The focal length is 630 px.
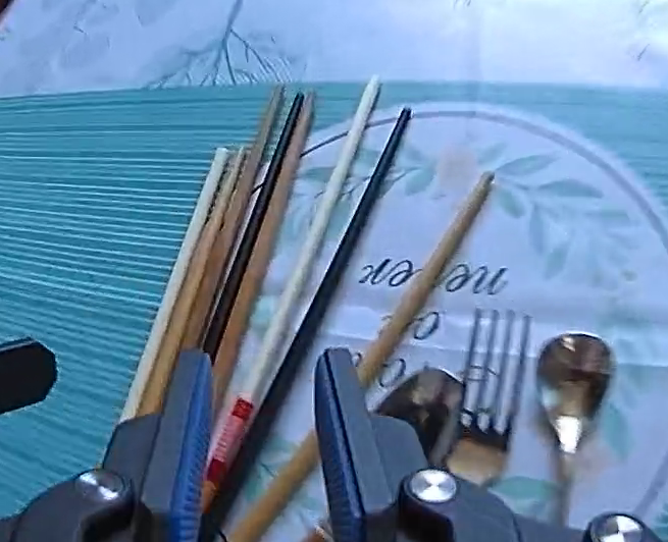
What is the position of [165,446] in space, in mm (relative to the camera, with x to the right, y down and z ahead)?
(-25, 27, 90)

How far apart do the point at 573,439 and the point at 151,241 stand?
175 mm

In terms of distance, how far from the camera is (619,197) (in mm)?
204

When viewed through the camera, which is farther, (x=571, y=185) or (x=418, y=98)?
(x=418, y=98)

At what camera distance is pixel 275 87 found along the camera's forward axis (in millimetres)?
269

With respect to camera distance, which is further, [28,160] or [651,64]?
[28,160]

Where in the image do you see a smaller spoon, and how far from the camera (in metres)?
(571,385), 0.182 metres

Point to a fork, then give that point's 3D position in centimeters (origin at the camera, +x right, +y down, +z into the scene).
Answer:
(495,370), at (5.1, 3.2, 19.0)

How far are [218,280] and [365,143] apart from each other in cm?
7.8

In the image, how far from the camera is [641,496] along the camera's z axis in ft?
0.529

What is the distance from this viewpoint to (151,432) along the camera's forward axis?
9.4 centimetres

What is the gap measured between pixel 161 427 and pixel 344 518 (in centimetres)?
3.2

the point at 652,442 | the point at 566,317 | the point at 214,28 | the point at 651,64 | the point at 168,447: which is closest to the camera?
the point at 168,447

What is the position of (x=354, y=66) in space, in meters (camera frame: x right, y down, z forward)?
(0.010, -0.089, 0.263)

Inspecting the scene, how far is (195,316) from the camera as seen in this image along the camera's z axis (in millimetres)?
225

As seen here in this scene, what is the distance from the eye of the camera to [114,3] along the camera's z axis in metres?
0.339

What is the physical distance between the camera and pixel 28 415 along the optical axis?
0.727 ft

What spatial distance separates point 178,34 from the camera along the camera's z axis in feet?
1.002

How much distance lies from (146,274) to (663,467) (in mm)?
198
